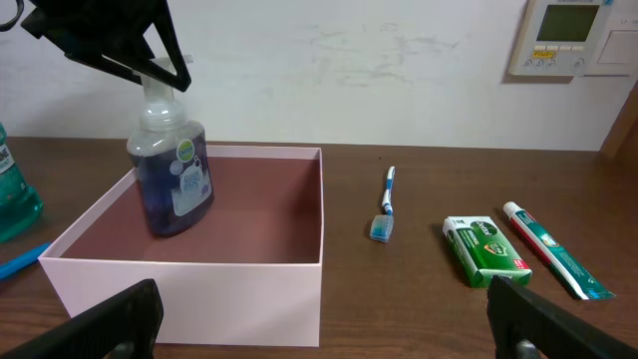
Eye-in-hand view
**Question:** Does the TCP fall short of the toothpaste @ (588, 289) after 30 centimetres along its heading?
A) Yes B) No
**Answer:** B) No

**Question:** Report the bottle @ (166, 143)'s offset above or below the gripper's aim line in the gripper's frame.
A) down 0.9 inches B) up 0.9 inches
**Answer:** A) down 0.9 inches

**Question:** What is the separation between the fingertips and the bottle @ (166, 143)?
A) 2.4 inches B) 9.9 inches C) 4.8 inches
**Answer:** B) 9.9 inches

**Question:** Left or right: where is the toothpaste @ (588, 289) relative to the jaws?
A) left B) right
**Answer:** B) right

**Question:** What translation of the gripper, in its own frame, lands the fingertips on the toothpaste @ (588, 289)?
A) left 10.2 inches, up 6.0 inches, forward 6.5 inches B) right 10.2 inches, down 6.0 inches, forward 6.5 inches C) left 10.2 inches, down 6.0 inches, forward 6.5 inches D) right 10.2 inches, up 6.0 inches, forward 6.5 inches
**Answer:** B) right 10.2 inches, down 6.0 inches, forward 6.5 inches

